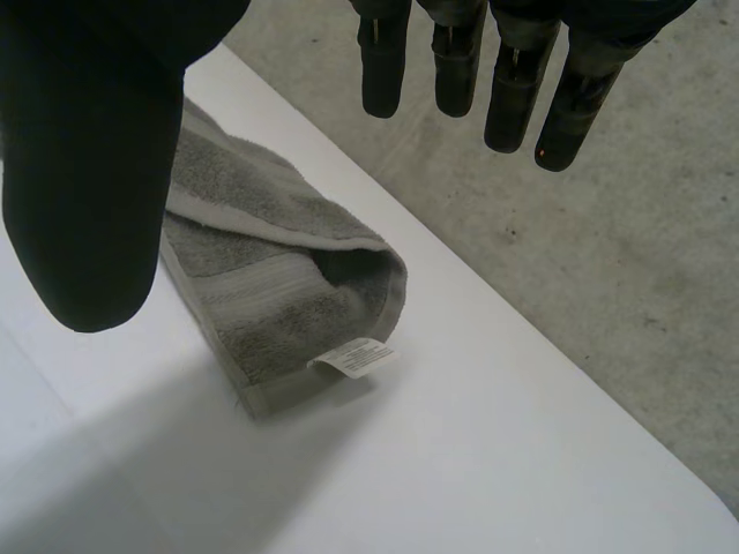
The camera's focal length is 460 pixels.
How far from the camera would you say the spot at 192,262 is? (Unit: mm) around 285 mm
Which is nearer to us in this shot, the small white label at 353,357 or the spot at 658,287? the small white label at 353,357
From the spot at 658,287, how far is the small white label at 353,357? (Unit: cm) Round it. around 46 cm
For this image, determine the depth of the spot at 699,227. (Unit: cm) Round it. around 53 cm
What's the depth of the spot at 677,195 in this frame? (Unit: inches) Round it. around 21 in
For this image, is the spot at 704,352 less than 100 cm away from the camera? yep
